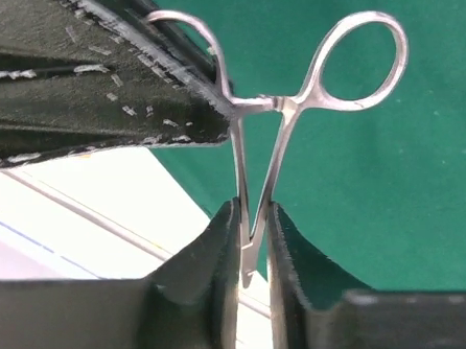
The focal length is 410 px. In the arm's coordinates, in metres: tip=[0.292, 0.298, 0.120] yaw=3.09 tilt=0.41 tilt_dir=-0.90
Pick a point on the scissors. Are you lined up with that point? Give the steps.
Scissors: pixel (313, 96)
Where the gripper would land: (307, 94)
Offset right in the image ≈ 0.019 m
Offset up in the image ≈ 0.047 m
Image right, in the arm's axes = (cos(yaw), sin(yaw)) = (cos(3.09), sin(3.09)) = (-0.999, 0.052)
Image up, in the arm's axes = (-sin(yaw), cos(yaw)) = (-0.052, -0.999)
Move = offset right × image right + offset up × image up = 0.019 × (-0.999, 0.052) + 0.047 × (-0.052, -0.999) = (-0.021, -0.046) m
New position = tip + move = (0.292, 0.298) + (-0.021, -0.046) = (0.271, 0.252) m
Distance to move = √((-0.021)² + (-0.046)²) = 0.051 m
Lined up (within 0.02 m)? 0.051 ≥ 0.02, so no
